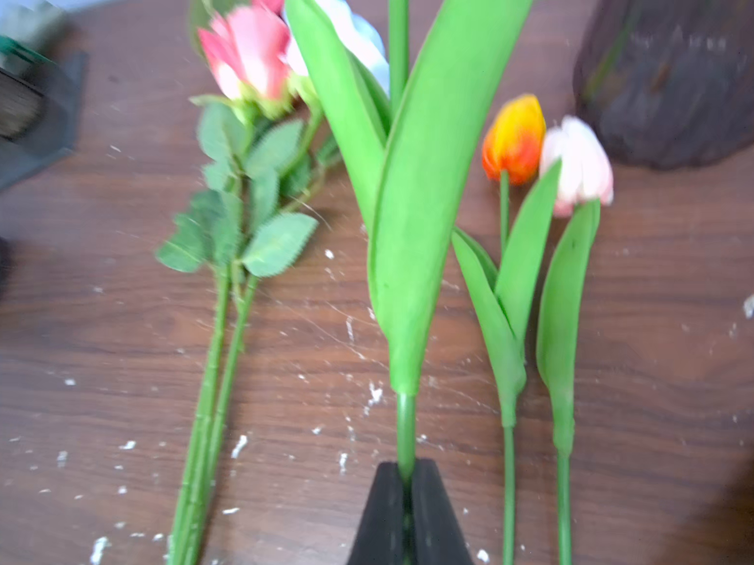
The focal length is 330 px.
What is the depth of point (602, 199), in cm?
17.4
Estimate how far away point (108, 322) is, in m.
0.26
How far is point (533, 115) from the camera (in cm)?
19.5
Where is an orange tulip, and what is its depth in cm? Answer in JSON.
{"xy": [512, 147], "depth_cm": 19.2}
